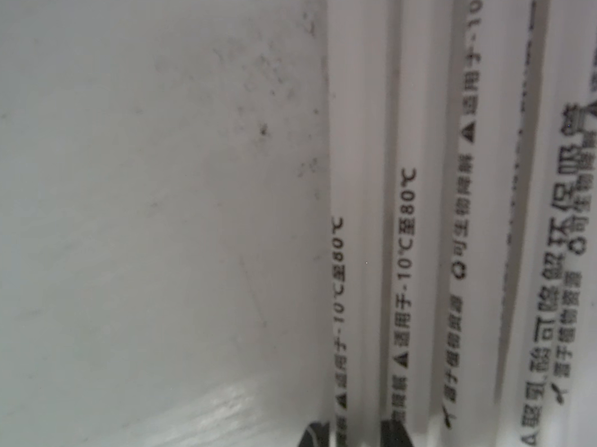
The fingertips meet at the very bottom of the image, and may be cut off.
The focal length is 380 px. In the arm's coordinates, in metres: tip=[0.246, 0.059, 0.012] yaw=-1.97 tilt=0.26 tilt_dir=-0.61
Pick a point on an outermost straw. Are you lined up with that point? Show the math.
Outermost straw: pixel (348, 272)
Spot straight below the gripper: (346, 438)
Error right in the picture ≈ 0.001 m
Error up in the picture ≈ 0.042 m
Picture right, in the arm's axes = (cos(yaw), sin(yaw)) = (cos(-1.97), sin(-1.97)) = (-0.389, -0.921)
Picture up, in the arm's axes = (-sin(yaw), cos(yaw)) = (0.921, -0.389)
Move = error right × picture right + error up × picture up = 0.001 × (-0.389, -0.921) + 0.042 × (0.921, -0.389) = (0.038, -0.017) m
Target = tip + move = (0.246, 0.059) + (0.038, -0.017) = (0.284, 0.042) m
Distance to move = √(0.038² + (-0.017)²) = 0.042 m
Lined up (within 0.02 m)? 0.042 ≥ 0.02, so no
